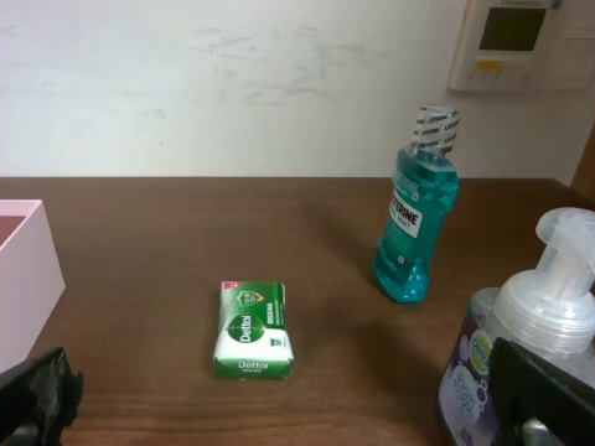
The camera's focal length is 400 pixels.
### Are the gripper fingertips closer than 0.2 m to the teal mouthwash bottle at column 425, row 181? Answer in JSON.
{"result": false}

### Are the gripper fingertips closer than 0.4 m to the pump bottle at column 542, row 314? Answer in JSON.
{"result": true}

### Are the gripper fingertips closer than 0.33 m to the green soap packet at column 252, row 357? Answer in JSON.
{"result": true}

